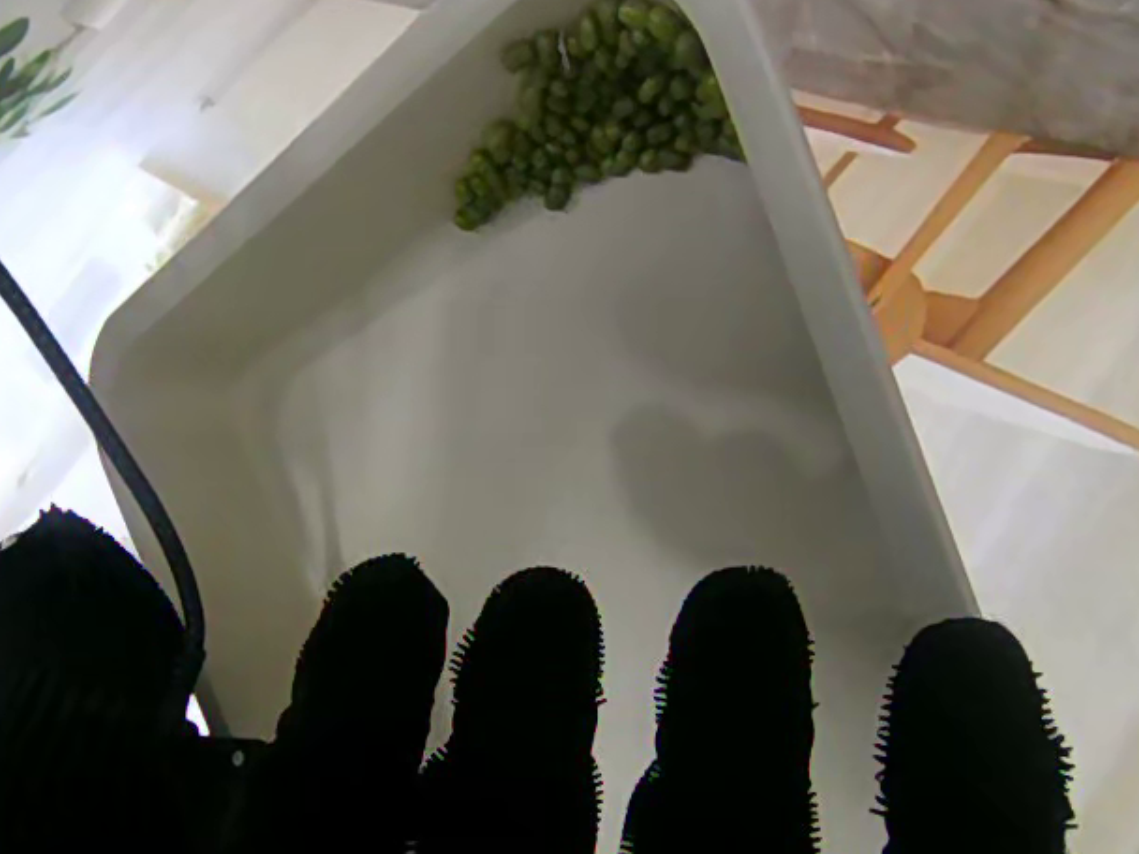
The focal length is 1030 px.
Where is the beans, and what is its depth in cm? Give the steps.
Location: (600, 102)
Edges: (557, 27), (599, 184)
Span in the image = sqrt((599 - 557)**2 + (184 - 27)**2) = 163 px
Real span ~ 3.0 cm
Distance from the camera = focal length * real span / span in the image = 1030 * 3.0 / 163 = 19.0 cm
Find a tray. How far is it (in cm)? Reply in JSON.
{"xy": [600, 401], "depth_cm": 22.2}
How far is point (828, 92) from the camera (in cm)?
48.2
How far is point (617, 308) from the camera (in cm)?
21.5
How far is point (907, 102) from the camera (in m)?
0.46
